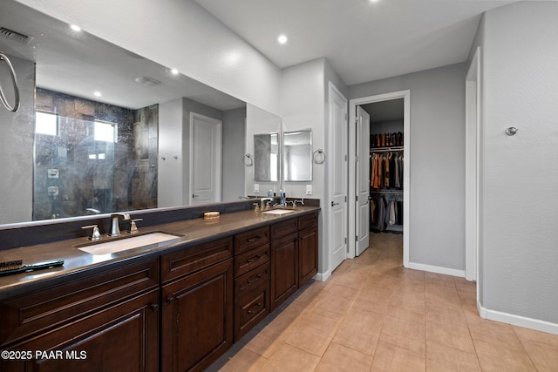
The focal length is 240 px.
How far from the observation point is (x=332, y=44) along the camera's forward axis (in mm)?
2697

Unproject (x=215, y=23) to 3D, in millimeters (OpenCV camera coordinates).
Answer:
(-589, -1511, 2248)

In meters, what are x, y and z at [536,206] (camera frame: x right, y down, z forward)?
(2.10, 0.17, 1.97)

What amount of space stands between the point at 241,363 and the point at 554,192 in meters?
2.71

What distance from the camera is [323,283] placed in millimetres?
2881

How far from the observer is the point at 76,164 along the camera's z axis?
1.41 m

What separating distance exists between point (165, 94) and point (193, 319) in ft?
5.28

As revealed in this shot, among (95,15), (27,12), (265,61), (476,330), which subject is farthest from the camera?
(265,61)

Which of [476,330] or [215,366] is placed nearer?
[215,366]

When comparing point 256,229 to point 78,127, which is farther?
point 256,229

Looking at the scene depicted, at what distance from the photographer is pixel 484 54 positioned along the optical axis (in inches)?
84.9

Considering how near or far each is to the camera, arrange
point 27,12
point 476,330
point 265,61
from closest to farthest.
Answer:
point 27,12
point 476,330
point 265,61

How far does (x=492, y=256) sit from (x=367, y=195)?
90.4 inches

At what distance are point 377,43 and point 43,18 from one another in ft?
9.24

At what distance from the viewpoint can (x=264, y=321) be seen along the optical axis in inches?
82.5

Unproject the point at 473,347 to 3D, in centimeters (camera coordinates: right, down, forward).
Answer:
(144, 119, 178)

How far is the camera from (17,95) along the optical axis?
1.17m

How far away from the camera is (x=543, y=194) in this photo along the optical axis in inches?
76.9

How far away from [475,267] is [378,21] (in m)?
3.04

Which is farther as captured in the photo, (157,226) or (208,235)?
(157,226)

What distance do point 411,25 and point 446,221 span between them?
237cm

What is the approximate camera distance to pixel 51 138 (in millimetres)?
1313

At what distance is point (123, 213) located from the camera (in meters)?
1.58
